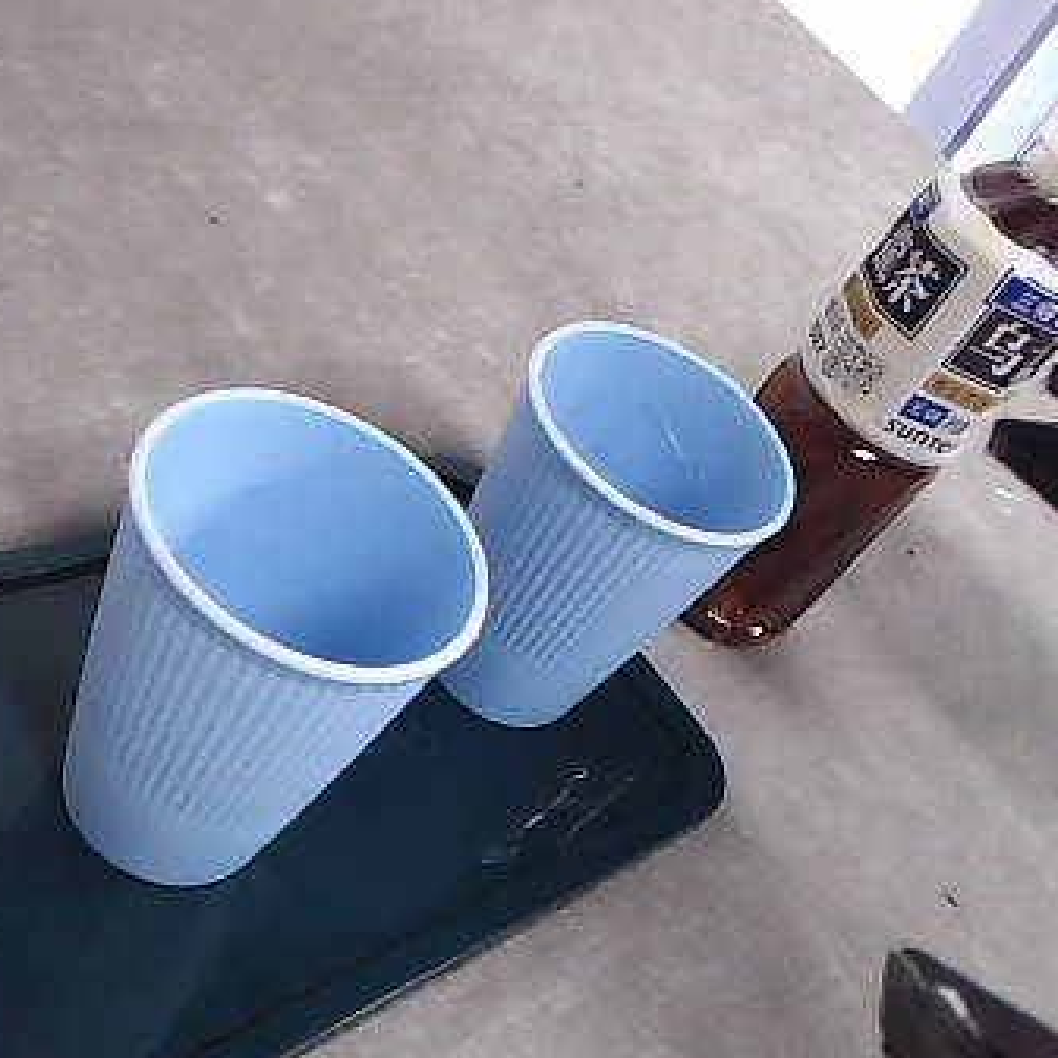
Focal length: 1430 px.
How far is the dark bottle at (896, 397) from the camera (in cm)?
46.2
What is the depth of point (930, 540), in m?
0.644
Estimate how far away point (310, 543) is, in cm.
35.6
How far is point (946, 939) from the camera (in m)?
0.487
